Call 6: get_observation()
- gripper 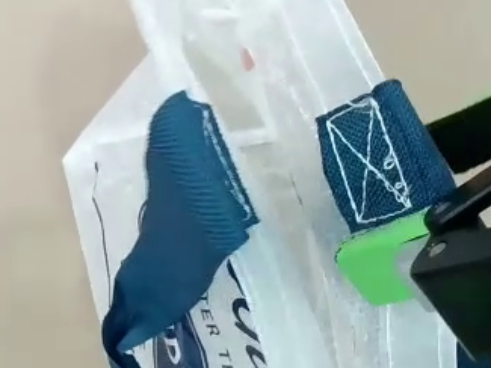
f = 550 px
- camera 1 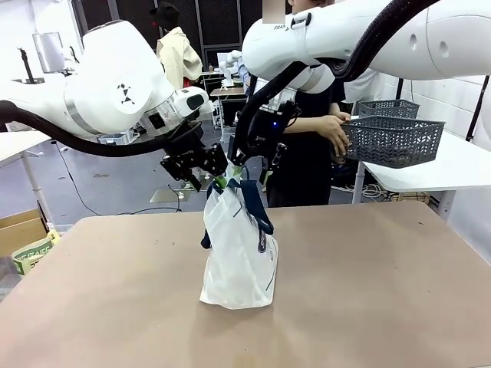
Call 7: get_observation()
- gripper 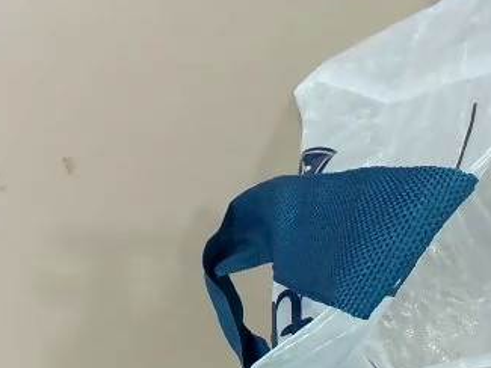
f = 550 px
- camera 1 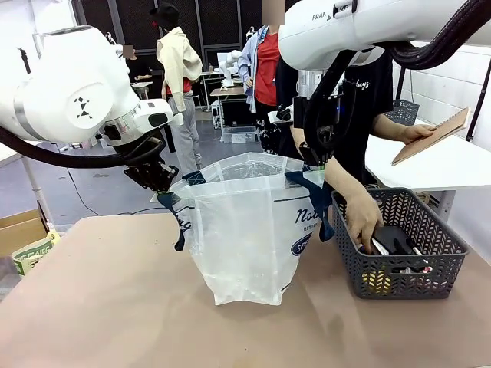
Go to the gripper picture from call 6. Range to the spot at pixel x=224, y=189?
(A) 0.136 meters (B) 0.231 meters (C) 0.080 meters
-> A
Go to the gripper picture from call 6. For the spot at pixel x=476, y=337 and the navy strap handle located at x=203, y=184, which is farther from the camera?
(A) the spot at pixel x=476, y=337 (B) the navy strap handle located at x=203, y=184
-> B
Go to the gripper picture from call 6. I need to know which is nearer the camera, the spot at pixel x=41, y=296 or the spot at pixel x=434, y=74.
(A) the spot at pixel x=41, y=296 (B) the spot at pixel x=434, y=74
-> A
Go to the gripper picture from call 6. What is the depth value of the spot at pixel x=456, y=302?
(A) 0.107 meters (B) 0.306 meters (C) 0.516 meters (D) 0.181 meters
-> A
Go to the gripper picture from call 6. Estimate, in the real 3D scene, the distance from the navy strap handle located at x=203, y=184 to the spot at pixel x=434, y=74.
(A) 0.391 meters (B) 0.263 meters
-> A
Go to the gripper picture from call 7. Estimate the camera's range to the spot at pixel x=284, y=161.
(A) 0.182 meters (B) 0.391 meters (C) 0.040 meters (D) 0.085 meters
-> B
